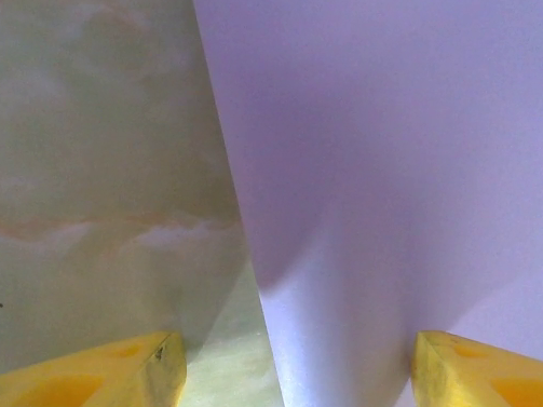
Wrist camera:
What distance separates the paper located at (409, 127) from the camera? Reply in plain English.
The paper located at (409, 127) has a depth from the camera of 88 mm.
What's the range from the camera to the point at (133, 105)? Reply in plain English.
Along the camera's viewing axis, the point at (133, 105) is 79 mm out.
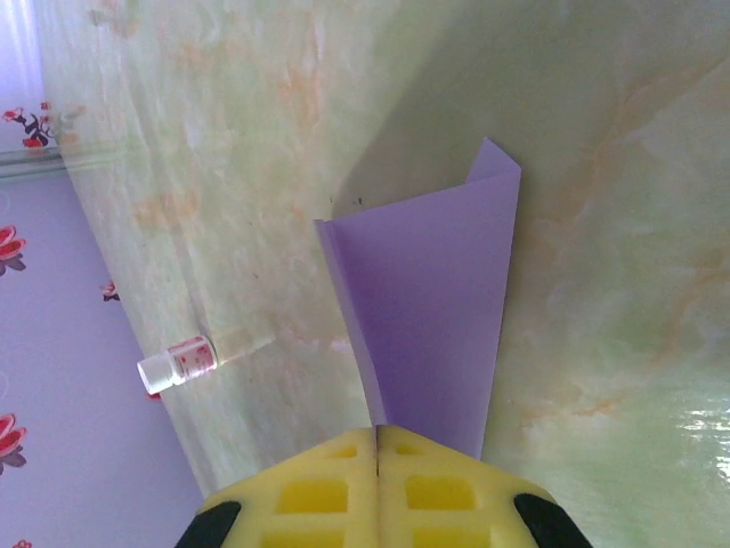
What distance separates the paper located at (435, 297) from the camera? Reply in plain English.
The paper located at (435, 297) has a depth from the camera of 125 mm.
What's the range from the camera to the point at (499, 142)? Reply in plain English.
Along the camera's viewing axis, the point at (499, 142) is 106 mm out.
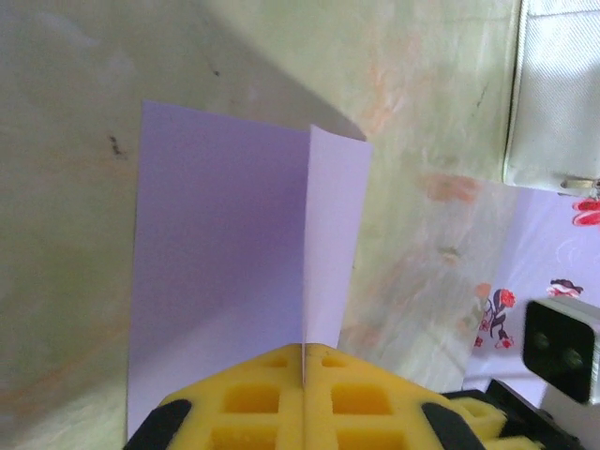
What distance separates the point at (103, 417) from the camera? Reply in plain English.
The point at (103, 417) has a depth from the camera of 87 mm.
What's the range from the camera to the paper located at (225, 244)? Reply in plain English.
Along the camera's viewing axis, the paper located at (225, 244) is 104 mm out.
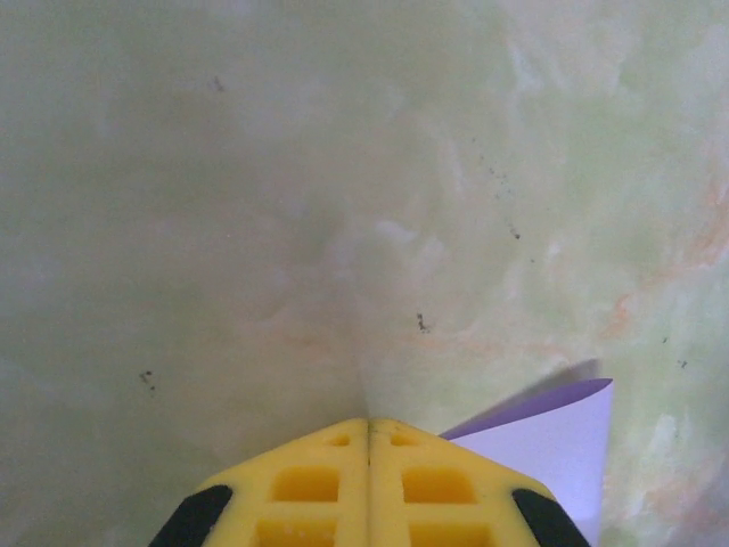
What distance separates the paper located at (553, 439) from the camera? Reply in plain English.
The paper located at (553, 439) has a depth from the camera of 123 mm.
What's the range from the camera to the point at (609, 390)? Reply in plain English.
Along the camera's viewing axis, the point at (609, 390) is 129 mm out.
